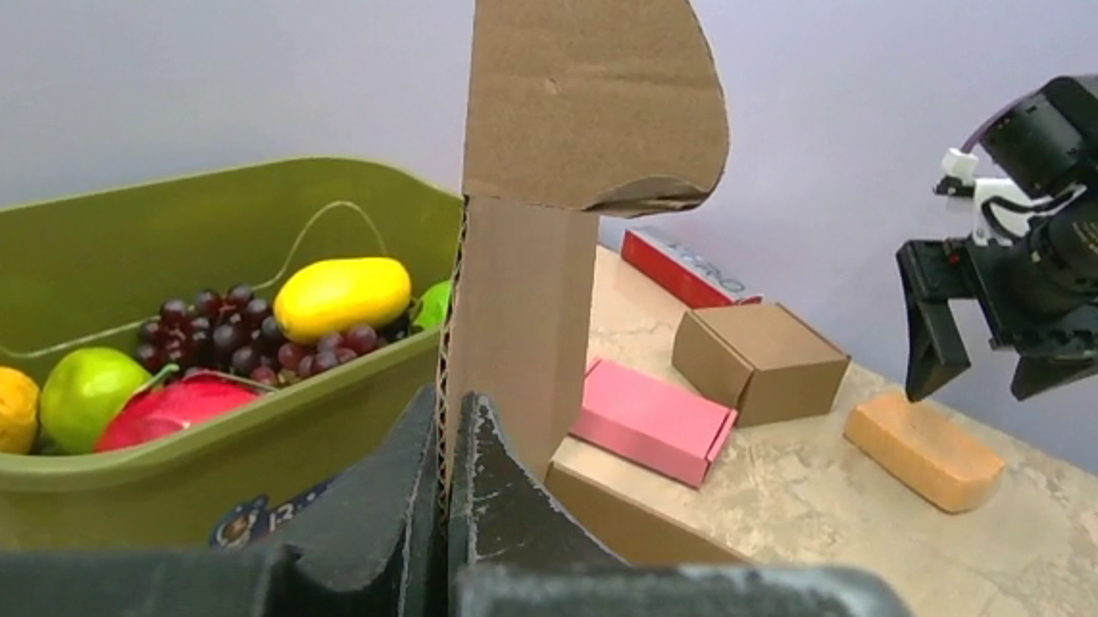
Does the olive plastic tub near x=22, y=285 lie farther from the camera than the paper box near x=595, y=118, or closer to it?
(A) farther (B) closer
(A) farther
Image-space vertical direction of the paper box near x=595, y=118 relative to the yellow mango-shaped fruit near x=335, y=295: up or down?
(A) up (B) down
(A) up
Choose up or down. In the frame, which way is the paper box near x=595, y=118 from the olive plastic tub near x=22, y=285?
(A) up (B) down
(A) up
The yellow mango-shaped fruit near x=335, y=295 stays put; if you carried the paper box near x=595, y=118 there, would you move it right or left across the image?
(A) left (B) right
(A) left
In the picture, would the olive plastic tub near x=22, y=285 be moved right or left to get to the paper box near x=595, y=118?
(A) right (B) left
(A) right
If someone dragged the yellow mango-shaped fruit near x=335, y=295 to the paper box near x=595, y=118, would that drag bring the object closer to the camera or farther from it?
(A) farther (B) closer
(B) closer
